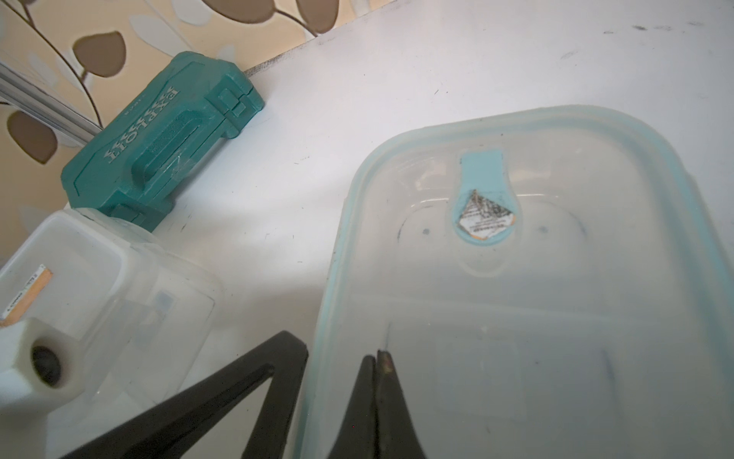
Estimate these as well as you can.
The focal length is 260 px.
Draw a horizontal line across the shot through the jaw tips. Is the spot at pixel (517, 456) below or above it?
The spot at pixel (517, 456) appears below the jaw tips in the shot.
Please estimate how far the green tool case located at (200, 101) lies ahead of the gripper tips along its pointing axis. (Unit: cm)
The green tool case: 27.4 centimetres.
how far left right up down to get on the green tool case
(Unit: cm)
It needs 21.1 centimetres to the left and 7.5 centimetres up.
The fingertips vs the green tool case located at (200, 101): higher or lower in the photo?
In the photo, the fingertips appear lower than the green tool case located at (200, 101).
